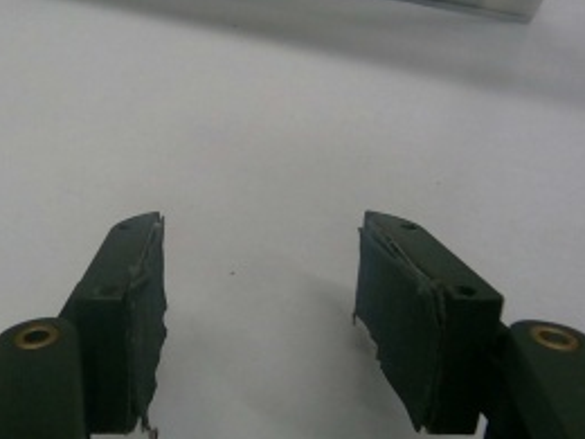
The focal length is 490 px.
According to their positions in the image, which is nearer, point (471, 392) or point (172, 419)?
point (471, 392)

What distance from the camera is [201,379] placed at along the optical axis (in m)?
0.110

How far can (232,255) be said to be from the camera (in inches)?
5.07

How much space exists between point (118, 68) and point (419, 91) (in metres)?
0.105

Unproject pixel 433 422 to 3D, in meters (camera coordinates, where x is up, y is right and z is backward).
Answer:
(-0.030, 0.020, -0.075)

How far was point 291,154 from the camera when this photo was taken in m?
0.149

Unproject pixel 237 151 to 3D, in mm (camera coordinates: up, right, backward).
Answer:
(21, -17, -150)

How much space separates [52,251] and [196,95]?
7.1cm

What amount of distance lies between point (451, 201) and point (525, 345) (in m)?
0.077

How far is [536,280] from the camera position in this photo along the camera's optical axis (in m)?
0.128

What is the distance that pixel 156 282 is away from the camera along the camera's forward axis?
0.284 feet

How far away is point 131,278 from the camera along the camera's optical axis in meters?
0.071

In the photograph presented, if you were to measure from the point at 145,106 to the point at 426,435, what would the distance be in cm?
12.6

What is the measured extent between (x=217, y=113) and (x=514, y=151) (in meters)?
0.089

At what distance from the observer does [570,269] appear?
0.426 ft

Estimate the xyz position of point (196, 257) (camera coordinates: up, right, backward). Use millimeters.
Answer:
(-10, -26, -128)

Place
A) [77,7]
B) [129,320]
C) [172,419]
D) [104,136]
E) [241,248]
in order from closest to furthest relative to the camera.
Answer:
[129,320], [172,419], [241,248], [104,136], [77,7]

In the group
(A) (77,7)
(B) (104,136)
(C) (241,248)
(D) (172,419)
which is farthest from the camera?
(A) (77,7)

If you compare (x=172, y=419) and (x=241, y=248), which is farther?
(x=241, y=248)

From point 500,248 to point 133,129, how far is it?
4.42 inches

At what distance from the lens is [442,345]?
0.233ft

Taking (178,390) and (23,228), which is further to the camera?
(23,228)

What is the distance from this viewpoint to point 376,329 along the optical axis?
9.1cm
